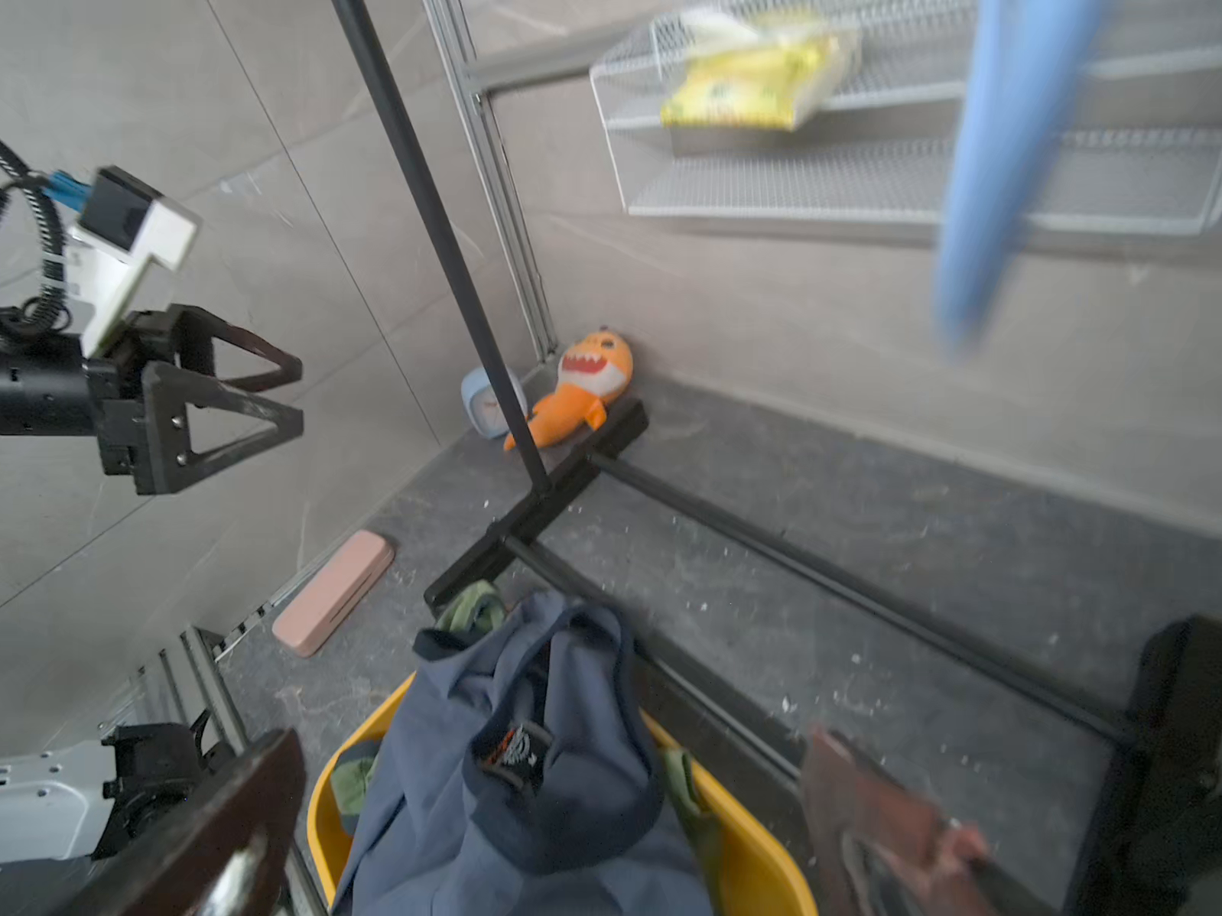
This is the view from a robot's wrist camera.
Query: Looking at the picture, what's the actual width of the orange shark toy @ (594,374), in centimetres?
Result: ~8.3 centimetres
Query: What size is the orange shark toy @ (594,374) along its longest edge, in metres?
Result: ~0.186 metres
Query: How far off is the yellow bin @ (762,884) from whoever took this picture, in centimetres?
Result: ~34.4 centimetres
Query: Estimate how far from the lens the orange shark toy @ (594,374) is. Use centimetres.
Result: ~74.7 centimetres
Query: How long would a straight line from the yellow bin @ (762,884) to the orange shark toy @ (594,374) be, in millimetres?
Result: ~562 millimetres
